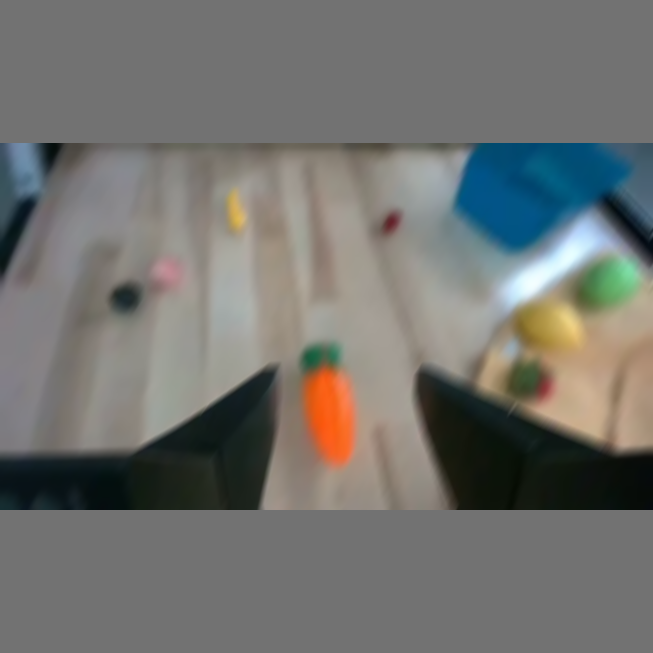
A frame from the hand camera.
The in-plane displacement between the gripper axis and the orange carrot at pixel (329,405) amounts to 0.3 in to the left and 3.3 in down.
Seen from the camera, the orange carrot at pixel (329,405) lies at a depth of 9.5 in.
